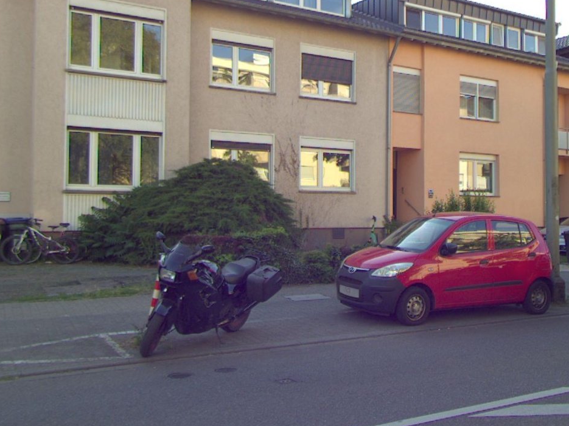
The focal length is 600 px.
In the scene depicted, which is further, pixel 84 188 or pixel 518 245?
pixel 84 188

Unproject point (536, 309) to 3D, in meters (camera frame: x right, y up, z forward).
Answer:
(3.95, -1.45, 9.18)

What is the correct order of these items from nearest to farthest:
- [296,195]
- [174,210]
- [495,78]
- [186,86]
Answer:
[174,210], [186,86], [296,195], [495,78]

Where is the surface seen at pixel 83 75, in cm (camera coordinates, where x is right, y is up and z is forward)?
(-536, 358, 1640)

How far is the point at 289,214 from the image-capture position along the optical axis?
16768mm

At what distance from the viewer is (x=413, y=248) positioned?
27.5ft

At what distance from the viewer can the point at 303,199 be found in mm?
20515

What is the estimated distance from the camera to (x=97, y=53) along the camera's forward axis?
62.5 ft

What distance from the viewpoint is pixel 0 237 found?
14996 mm

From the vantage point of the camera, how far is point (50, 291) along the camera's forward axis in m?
10.5

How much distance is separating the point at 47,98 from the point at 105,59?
12.1 feet

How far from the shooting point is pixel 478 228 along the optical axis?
9062 mm

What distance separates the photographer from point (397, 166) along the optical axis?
943 inches

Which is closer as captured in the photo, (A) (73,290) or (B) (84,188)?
(A) (73,290)

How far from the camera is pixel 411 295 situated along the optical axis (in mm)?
8294

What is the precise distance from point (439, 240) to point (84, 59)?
1424 cm

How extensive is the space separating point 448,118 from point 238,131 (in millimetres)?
8917

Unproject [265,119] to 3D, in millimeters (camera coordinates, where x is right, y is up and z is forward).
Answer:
(-609, 2991, 19849)

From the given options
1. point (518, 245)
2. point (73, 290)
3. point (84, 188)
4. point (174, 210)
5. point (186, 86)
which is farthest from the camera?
point (186, 86)

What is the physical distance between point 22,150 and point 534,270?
13486 mm

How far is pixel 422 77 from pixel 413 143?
2470 millimetres

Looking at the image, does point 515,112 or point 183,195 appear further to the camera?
point 515,112

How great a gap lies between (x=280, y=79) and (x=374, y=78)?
3880mm
